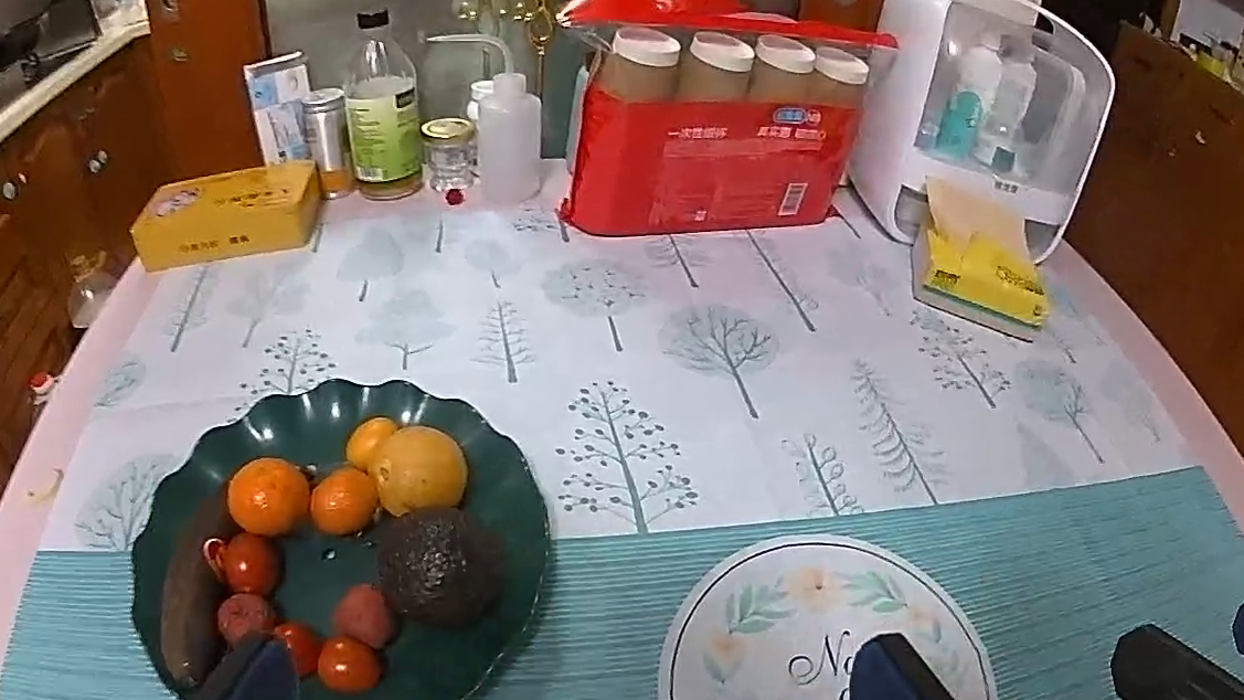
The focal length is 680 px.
I'm trying to figure out which is smaller in real life, the dark avocado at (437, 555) or the yellow tissue pack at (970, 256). Which is it?
The dark avocado
To put the dark avocado where the yellow tissue pack is, should it go right or left in the photo?
Right
hey, in this photo is the fruit plate at (437, 669) on the left or right side of the yellow tissue pack?
Left
To end up at the fruit plate at (437, 669), does the yellow tissue pack have to move farther from the camera or closer to it?
Closer
Is the yellow tissue pack supposed to come closer to the camera or go farther from the camera to get to the dark avocado?
Closer
